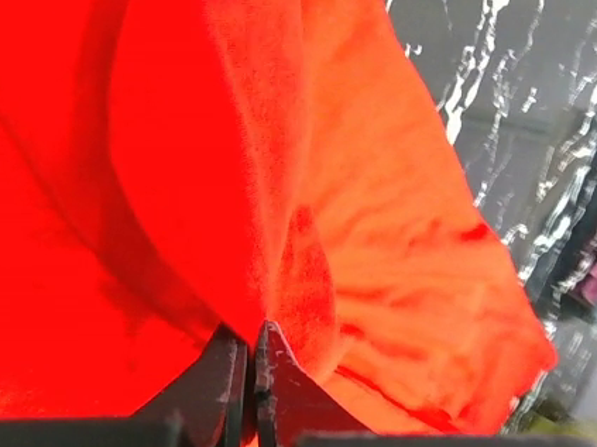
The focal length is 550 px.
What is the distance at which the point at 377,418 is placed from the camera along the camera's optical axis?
354mm

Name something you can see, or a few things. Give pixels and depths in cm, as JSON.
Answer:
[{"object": "red t-shirt", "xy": [230, 169], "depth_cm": 13.6}]

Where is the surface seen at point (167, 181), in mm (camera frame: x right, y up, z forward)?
(-32, 10, 134)

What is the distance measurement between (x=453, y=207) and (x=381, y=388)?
120 millimetres

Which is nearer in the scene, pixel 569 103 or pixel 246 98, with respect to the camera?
pixel 246 98

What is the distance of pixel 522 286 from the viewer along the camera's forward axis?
0.465 meters

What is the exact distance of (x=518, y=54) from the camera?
33.0 cm

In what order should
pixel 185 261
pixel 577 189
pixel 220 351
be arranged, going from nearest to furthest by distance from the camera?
pixel 220 351 < pixel 185 261 < pixel 577 189

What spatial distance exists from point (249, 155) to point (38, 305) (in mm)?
69

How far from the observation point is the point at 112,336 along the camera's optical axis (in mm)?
148

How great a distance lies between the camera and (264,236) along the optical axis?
14.0 centimetres

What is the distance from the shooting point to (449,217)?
0.324 metres

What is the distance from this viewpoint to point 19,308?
0.459 ft

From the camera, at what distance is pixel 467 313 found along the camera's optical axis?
14.99 inches

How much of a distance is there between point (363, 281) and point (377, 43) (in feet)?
0.392

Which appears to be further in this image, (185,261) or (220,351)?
(185,261)

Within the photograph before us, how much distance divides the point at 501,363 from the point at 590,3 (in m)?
0.274

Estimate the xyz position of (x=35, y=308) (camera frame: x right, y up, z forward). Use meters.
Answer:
(-0.070, -0.023, 0.142)
